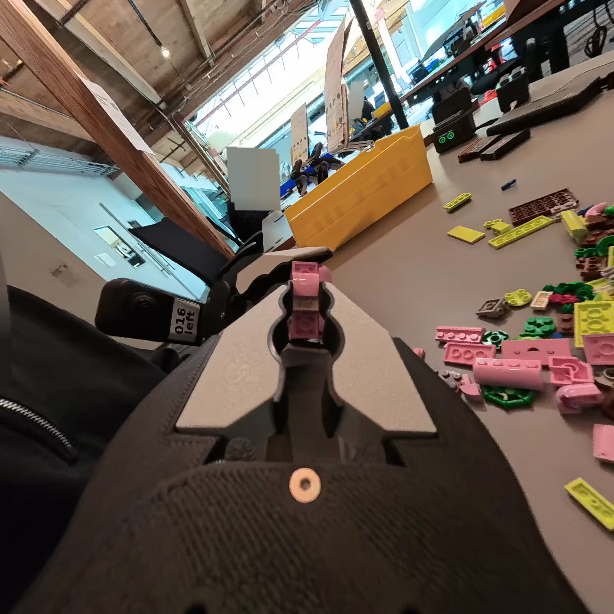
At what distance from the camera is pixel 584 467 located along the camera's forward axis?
4.55 inches

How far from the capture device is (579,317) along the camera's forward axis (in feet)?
0.505

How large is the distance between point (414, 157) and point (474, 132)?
21.3cm

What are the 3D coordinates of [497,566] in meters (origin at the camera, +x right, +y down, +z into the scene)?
(0.030, 0.041, 0.041)

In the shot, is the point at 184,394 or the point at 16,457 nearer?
the point at 184,394

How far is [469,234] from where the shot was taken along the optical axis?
0.963 ft

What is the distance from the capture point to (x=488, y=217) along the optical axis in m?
0.302

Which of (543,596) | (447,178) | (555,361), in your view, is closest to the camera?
(543,596)

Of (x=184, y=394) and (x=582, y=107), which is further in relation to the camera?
(x=582, y=107)

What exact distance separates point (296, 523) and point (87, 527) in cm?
3.9

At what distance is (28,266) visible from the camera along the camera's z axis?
3067mm

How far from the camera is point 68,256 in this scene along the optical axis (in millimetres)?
3197

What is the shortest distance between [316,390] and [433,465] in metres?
0.205

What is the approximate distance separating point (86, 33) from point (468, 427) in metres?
4.729

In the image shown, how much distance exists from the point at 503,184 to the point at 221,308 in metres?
0.389

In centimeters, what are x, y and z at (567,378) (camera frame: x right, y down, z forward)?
(14.0, 3.9, 13.9)

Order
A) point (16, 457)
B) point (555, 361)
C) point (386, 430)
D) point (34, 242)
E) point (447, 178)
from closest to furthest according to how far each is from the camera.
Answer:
point (386, 430)
point (555, 361)
point (16, 457)
point (447, 178)
point (34, 242)

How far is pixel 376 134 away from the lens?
4.336 m

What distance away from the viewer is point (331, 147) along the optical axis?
135.5 cm

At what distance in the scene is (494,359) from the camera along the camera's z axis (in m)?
0.162

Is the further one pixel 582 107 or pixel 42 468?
pixel 582 107

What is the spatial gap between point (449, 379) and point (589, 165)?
0.938ft

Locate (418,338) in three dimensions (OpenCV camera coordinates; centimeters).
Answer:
(9.9, 2.8, 22.8)
